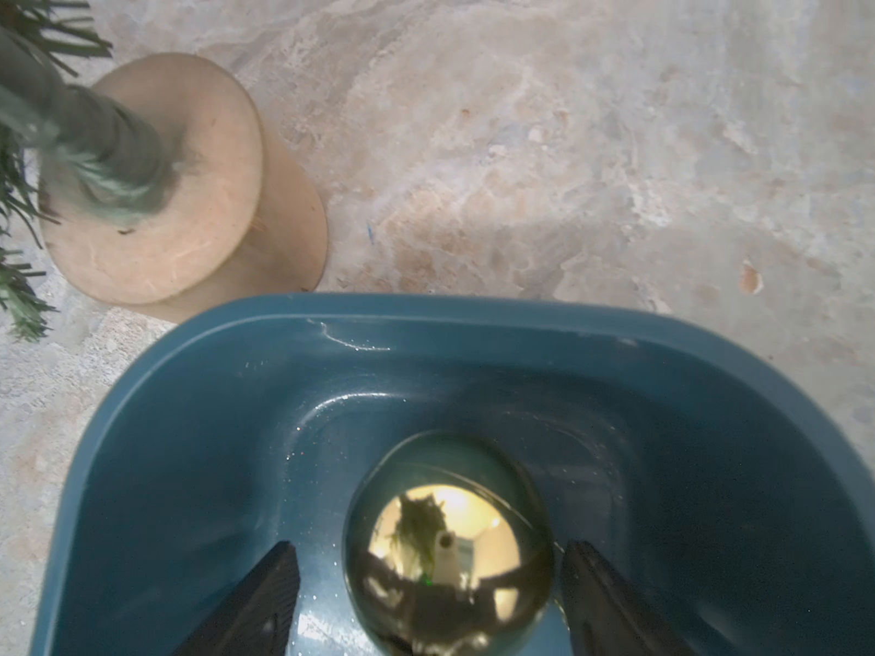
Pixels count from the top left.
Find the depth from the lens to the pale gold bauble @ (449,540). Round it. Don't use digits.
nine centimetres
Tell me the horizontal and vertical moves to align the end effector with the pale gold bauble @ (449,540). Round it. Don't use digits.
zero centimetres to the right, one centimetre up
